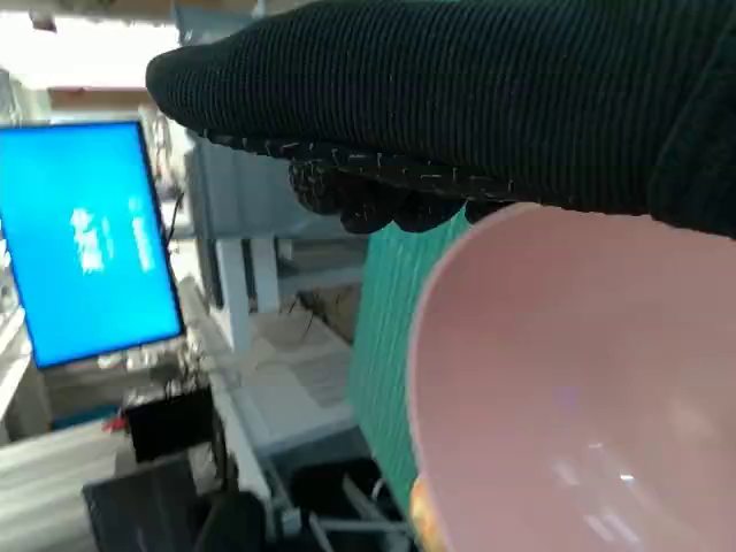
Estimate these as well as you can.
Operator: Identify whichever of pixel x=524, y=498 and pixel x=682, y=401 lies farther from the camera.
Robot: pixel x=524, y=498
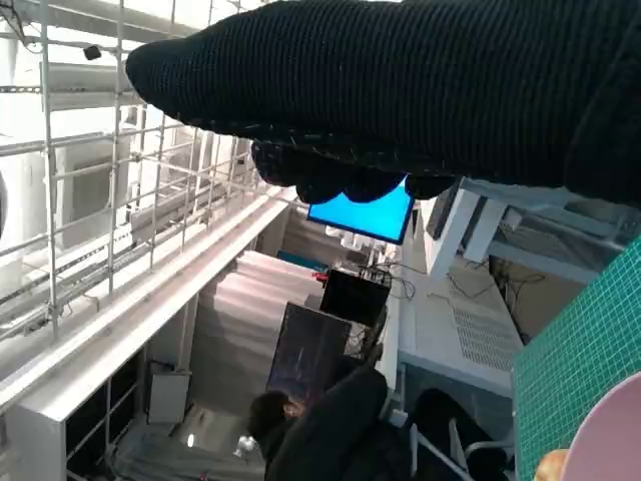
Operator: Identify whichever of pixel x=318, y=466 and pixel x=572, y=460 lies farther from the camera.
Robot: pixel x=318, y=466
